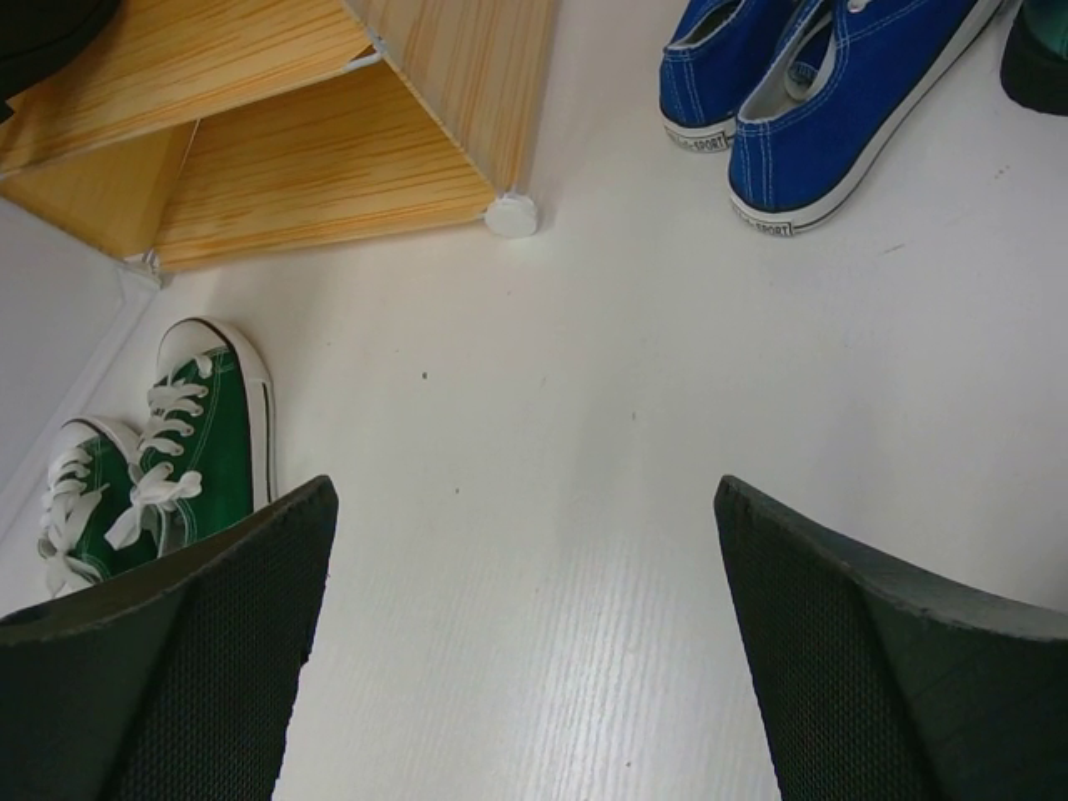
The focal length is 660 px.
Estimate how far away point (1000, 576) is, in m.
0.277
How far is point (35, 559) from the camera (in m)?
0.569
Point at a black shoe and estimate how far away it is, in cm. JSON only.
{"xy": [42, 32], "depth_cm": 46.4}
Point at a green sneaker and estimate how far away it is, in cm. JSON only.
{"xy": [206, 468], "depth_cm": 44.5}
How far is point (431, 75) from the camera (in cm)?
37.0
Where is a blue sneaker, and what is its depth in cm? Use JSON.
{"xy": [806, 146], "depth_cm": 32.6}
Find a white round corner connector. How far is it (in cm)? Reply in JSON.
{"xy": [513, 212], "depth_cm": 43.8}
